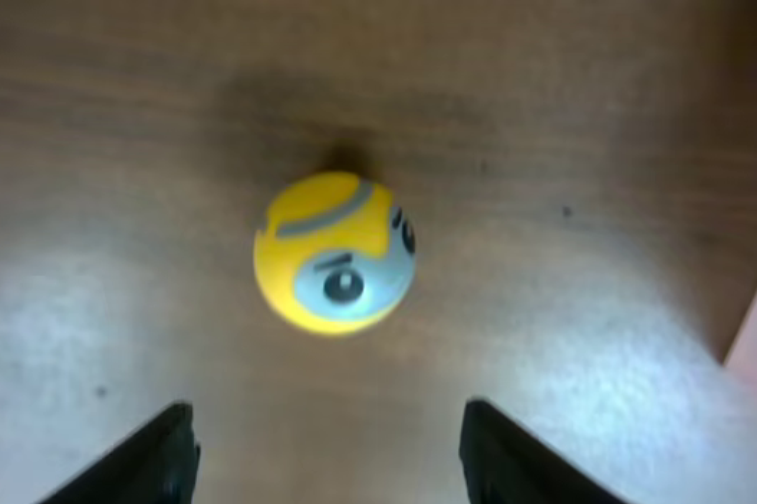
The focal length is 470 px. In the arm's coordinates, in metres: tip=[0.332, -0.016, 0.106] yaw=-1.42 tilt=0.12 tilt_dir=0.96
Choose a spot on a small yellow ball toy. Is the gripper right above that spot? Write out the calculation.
Small yellow ball toy: pixel (336, 234)
Spot straight below the gripper: (347, 299)
Error right in the picture ≈ -0.004 m
Error up in the picture ≈ 0.020 m
Picture right, in the arm's axes = (cos(yaw), sin(yaw)) = (cos(-1.42), sin(-1.42)) = (0.150, -0.989)
Picture up, in the arm's axes = (-sin(yaw), cos(yaw)) = (0.989, 0.150)
Move = error right × picture right + error up × picture up = -0.004 × (0.150, -0.989) + 0.020 × (0.989, 0.150) = (0.019, 0.007) m
Goal = tip + move = (0.332, -0.016) + (0.019, 0.007) = (0.351, -0.009) m
Distance to move = √(0.019² + 0.007²) = 0.02025 m
Lined up (within 0.02 m)? 0.02025 ≥ 0.02, so no
